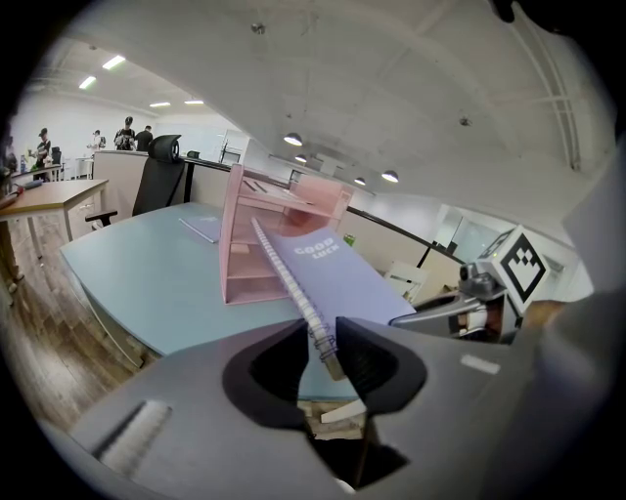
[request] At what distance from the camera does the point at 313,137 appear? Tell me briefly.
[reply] About 4.53 meters from the camera.
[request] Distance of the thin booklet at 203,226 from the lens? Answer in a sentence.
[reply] It's about 0.54 meters away.
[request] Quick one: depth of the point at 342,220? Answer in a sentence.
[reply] It's 0.90 meters away.
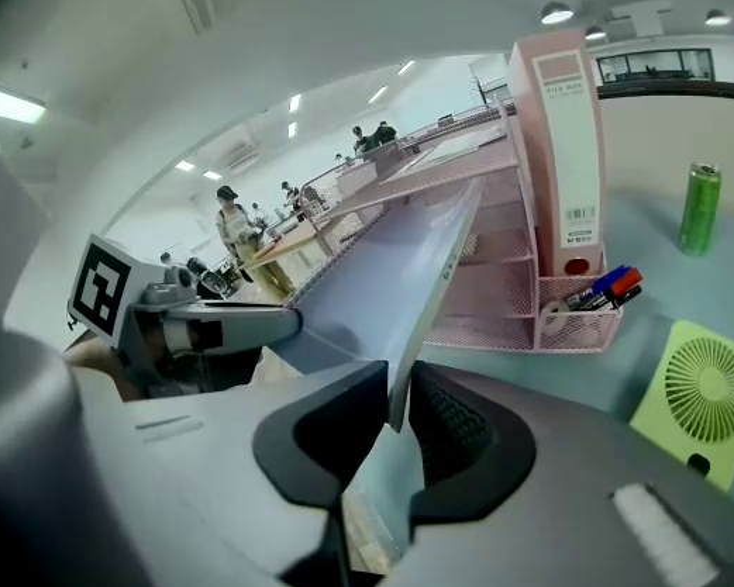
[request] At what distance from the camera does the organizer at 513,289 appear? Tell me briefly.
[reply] About 0.22 meters from the camera.
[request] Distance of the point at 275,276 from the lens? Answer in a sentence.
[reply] It's about 2.42 meters away.
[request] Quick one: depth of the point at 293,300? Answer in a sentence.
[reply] It's 0.18 meters away.
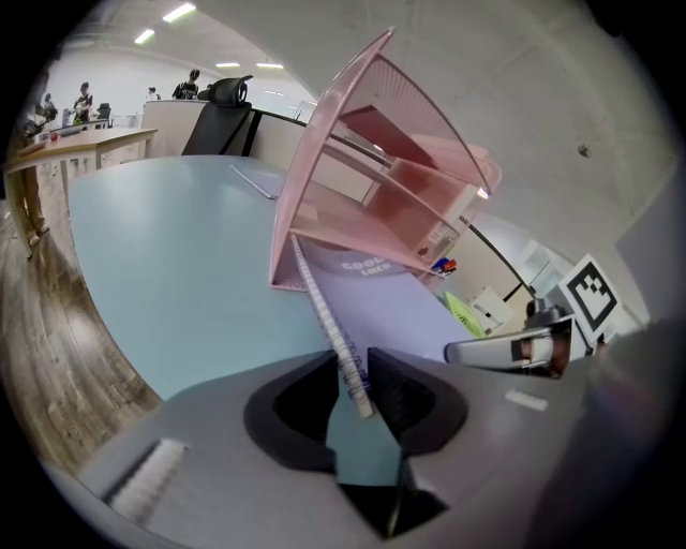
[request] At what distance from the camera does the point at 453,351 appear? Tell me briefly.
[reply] About 0.13 meters from the camera.
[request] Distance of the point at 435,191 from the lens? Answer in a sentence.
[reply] It's about 0.27 meters away.
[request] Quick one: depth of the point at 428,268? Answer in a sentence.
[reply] It's 0.25 meters away.
